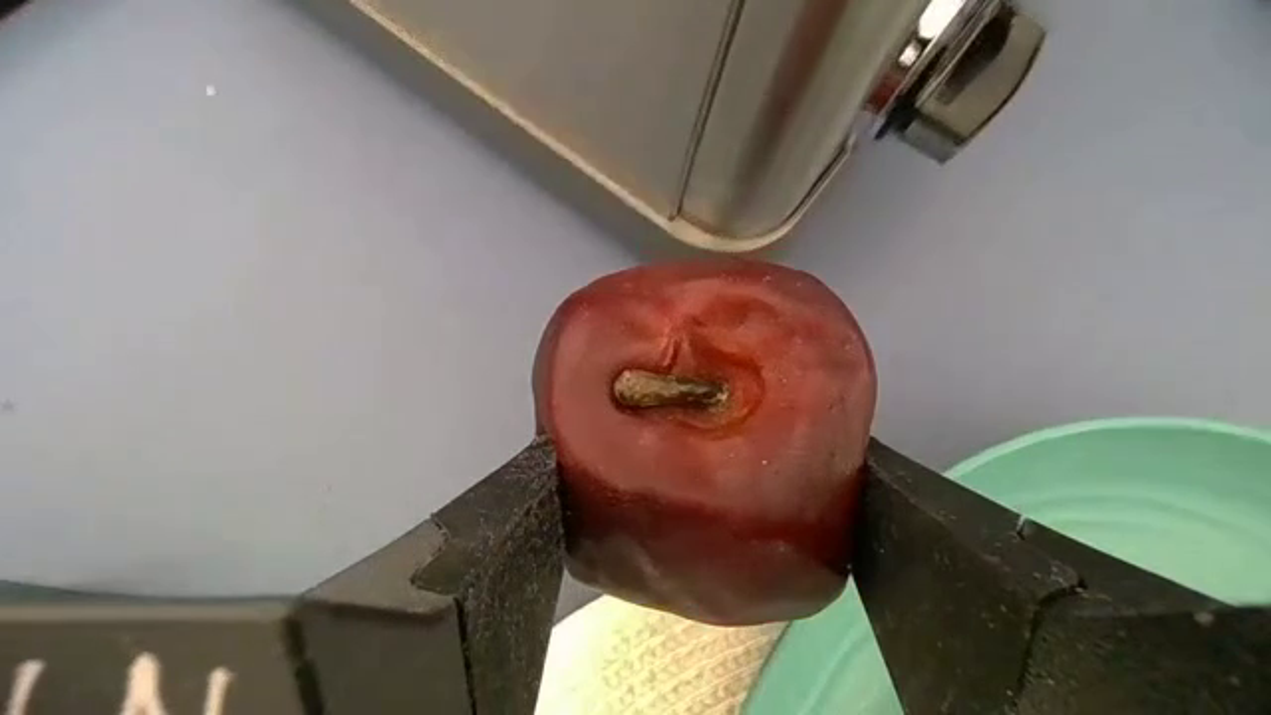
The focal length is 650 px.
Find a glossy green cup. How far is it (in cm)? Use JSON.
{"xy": [1148, 487], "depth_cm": 18.7}
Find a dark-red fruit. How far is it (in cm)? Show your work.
Location: (707, 384)
Edges: (705, 263), (705, 620)
Apparent span = 620 - 263 = 357 px
True span ≈ 5.7 cm
Distance = focal length × true span / apparent span = 650 × 5.7 / 357 = 10.4 cm
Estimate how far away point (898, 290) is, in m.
0.217
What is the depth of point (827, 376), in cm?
9.7
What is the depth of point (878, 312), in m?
0.214
